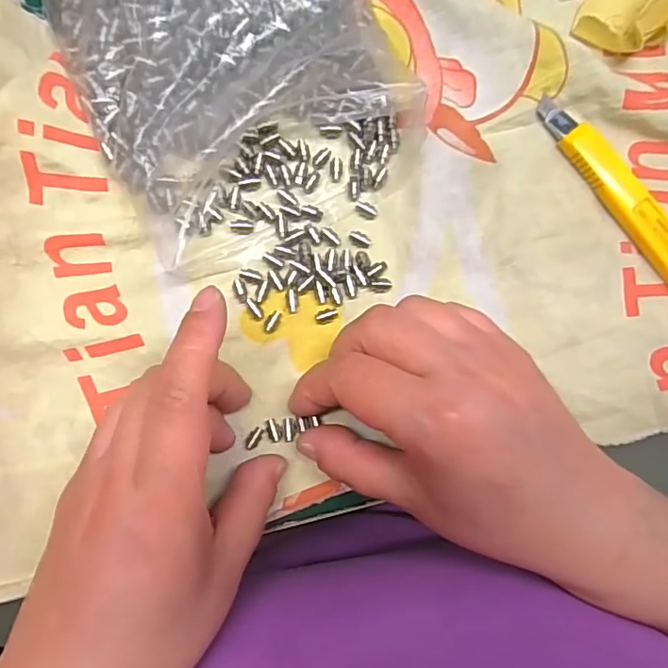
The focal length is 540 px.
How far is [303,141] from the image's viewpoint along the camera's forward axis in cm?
25.3

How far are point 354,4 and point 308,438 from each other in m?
0.199

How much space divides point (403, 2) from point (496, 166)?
9.3 cm

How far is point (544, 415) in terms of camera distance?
0.197m

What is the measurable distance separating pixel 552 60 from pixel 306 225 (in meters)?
0.143

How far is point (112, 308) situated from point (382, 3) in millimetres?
193

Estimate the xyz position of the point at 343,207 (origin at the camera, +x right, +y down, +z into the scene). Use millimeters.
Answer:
(5, -59, 253)

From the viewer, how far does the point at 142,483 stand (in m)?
0.167

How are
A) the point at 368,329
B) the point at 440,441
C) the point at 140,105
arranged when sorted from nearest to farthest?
1. the point at 440,441
2. the point at 368,329
3. the point at 140,105

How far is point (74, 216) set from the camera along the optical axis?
0.241 metres

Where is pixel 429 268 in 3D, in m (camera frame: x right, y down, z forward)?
(0.044, -0.030, 0.248)

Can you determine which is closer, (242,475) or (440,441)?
(440,441)

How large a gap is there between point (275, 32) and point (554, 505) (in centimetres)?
22.7

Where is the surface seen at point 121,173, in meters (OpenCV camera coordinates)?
(-0.094, -0.071, 0.240)

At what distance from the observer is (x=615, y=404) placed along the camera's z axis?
25.2 cm

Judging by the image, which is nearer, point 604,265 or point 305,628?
point 305,628

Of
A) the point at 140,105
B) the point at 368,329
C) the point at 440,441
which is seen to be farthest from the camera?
the point at 140,105

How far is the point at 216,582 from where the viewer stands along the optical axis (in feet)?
0.616

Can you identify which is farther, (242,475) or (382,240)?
(382,240)

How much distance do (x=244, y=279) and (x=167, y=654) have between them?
0.482ft

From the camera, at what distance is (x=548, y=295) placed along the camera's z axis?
256mm

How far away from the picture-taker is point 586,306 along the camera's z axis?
25.8 cm

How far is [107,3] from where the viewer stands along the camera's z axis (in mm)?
241
